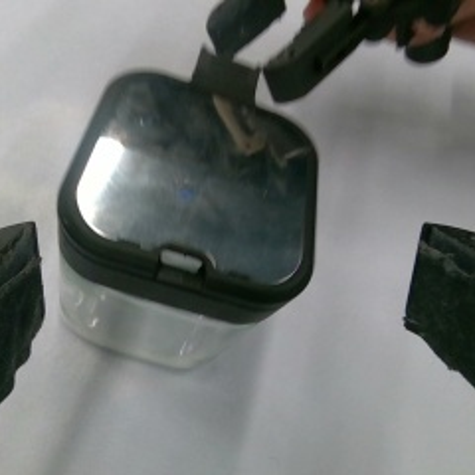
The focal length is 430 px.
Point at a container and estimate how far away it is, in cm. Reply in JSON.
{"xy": [189, 208], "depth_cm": 12.2}
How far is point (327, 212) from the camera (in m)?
0.251
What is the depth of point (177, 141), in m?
0.133
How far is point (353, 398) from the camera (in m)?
0.198
